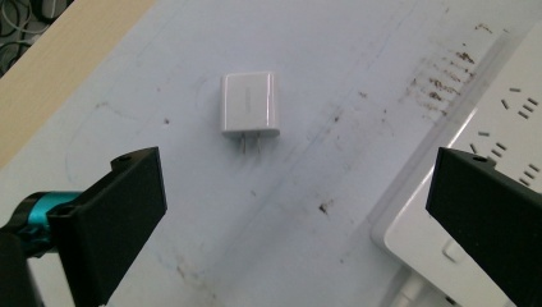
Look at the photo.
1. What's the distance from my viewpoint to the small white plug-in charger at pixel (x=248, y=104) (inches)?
9
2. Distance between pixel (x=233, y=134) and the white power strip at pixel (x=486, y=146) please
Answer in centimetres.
19
